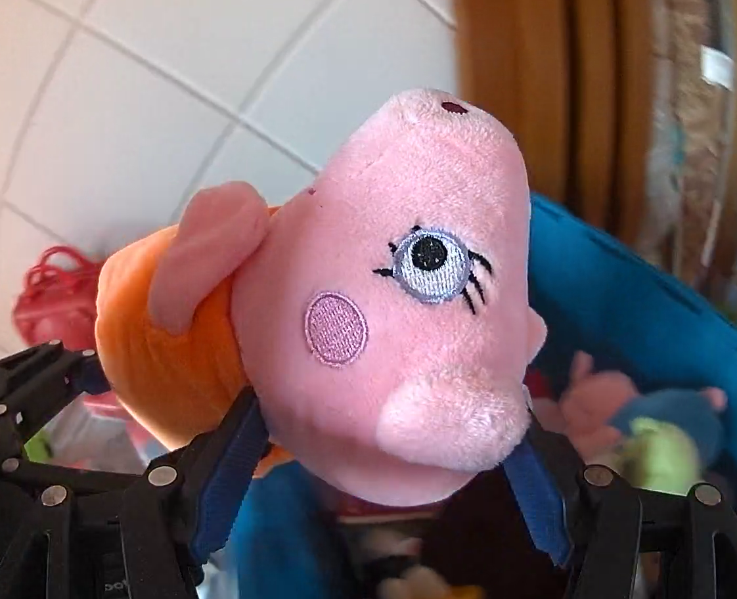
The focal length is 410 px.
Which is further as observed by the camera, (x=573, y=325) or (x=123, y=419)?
(x=123, y=419)

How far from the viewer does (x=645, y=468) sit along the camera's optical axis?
19.3cm

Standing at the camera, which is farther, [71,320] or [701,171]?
[701,171]

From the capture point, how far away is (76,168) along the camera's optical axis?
624 millimetres

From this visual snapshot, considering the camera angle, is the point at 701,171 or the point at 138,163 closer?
the point at 138,163

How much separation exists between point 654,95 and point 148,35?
3.570 ft

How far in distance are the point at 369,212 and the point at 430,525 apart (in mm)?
264

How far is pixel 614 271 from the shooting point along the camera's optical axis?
0.367 meters

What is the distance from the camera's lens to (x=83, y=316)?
1.932ft

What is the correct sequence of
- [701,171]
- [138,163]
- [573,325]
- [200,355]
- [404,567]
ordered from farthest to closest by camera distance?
[701,171], [138,163], [573,325], [404,567], [200,355]

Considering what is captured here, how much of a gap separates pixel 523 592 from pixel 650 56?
993 millimetres

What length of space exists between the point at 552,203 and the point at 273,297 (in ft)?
1.513

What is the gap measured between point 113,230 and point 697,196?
138.7 centimetres

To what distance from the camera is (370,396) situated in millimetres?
90

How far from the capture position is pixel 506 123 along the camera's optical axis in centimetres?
68.6

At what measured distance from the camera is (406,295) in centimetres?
8.7

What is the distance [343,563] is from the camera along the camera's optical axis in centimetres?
25.6

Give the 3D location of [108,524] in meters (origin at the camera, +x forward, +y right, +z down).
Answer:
(0.067, -0.059, 0.051)

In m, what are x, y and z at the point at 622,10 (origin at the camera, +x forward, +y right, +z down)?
(0.556, 0.525, -0.599)

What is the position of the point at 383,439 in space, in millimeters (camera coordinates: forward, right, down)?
(89, 3, 32)

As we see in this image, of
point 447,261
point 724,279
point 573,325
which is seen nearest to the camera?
point 447,261

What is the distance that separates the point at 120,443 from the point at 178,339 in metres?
0.641

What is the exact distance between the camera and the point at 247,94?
0.655 meters
